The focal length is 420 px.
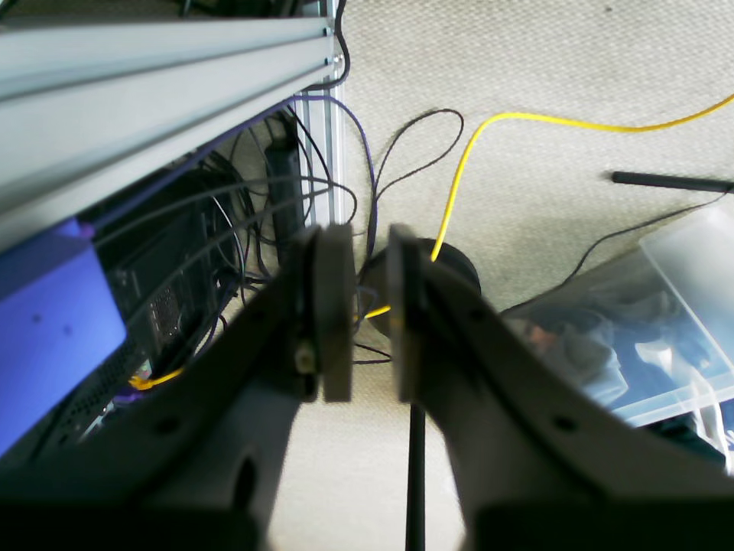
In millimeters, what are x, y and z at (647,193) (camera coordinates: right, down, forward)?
(421, -123, 627)

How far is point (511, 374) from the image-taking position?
0.222 ft

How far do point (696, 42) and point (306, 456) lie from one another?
1.094 metres

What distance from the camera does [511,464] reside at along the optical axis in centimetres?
6.1

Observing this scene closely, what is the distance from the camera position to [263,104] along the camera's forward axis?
32.9 centimetres

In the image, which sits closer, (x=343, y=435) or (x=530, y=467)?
(x=530, y=467)

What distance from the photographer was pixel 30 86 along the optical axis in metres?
0.141

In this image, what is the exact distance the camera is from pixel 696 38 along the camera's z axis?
1.698 feet

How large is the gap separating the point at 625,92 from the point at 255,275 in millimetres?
639

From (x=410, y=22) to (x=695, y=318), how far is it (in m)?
0.528

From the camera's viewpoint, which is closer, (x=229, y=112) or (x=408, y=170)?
(x=229, y=112)

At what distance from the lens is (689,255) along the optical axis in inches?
23.89

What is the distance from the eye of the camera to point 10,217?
0.445ft

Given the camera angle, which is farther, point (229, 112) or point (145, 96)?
point (229, 112)

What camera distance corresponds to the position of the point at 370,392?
91.5 cm

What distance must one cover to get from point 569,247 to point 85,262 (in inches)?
27.57

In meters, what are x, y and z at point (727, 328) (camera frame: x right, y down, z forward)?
(0.427, 0.063, 0.492)
